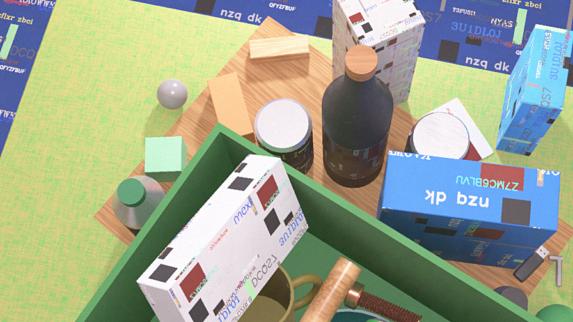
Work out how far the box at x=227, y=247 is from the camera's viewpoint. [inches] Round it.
31 inches
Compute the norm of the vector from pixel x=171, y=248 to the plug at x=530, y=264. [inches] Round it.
18 inches
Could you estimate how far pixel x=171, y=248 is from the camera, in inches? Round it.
30 inches
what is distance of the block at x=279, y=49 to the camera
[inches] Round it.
43 inches
